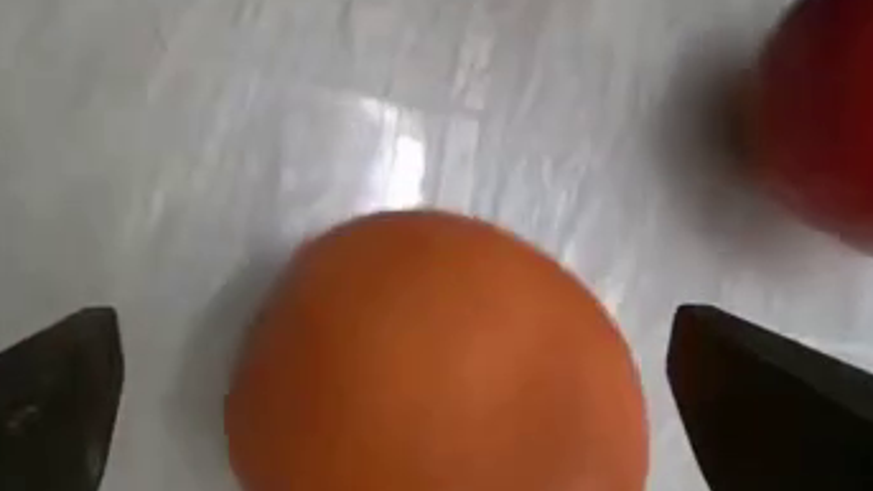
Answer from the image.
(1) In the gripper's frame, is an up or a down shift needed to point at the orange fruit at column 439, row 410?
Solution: Down
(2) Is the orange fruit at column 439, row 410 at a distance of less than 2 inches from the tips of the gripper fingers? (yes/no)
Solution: Yes
